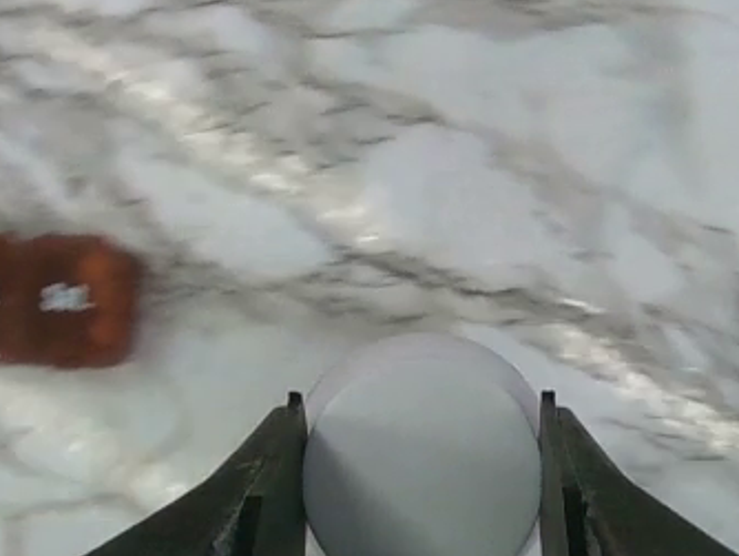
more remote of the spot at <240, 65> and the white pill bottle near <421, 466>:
The spot at <240, 65>
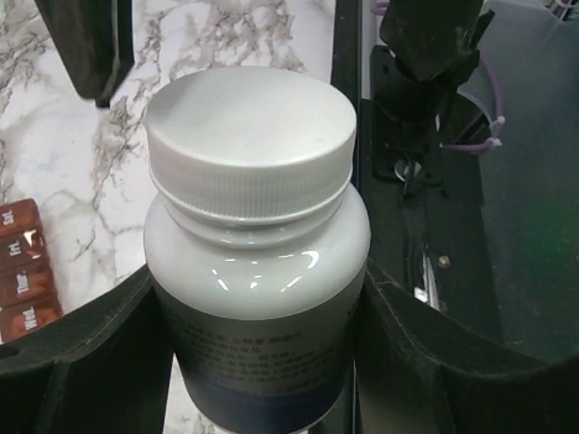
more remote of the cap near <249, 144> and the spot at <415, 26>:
The spot at <415, 26>
